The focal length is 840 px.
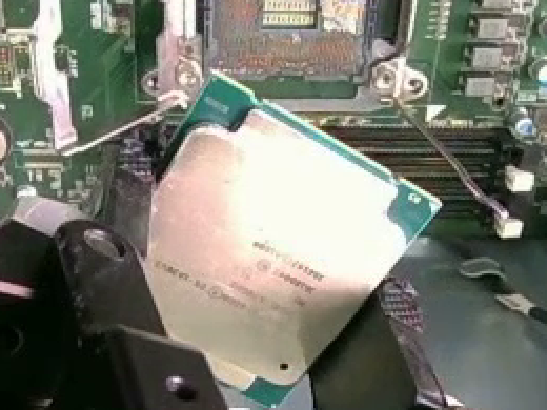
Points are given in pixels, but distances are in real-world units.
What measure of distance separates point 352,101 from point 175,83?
0.212 ft

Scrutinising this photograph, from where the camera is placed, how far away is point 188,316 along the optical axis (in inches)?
5.77

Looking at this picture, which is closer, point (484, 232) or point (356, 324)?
point (356, 324)

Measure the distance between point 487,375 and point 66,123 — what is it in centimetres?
16.0

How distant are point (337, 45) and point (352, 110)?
2.5cm

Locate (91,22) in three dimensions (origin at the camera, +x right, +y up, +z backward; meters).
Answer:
(-0.064, 0.064, -0.296)

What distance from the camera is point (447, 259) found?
34.1cm

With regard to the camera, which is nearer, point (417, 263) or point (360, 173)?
point (360, 173)

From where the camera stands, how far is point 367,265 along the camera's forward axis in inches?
5.71

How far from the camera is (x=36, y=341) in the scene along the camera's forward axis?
4.28 inches

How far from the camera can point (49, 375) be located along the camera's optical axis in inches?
4.13

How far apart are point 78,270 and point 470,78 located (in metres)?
0.229

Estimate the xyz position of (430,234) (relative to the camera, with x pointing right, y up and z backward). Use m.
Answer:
(0.063, -0.013, -0.345)

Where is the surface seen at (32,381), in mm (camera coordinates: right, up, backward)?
(-32, -23, -107)

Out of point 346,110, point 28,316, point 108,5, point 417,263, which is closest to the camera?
point 28,316

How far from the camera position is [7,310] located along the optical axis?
0.108 meters

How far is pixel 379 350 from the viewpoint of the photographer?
138mm

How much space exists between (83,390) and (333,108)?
0.235 m

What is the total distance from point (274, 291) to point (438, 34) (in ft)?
0.603

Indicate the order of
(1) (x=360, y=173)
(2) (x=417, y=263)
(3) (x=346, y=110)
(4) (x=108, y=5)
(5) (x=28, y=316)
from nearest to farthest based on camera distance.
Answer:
(5) (x=28, y=316) < (1) (x=360, y=173) < (4) (x=108, y=5) < (3) (x=346, y=110) < (2) (x=417, y=263)

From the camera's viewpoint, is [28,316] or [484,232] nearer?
[28,316]

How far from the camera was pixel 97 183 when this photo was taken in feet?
1.058

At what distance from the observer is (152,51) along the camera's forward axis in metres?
0.302
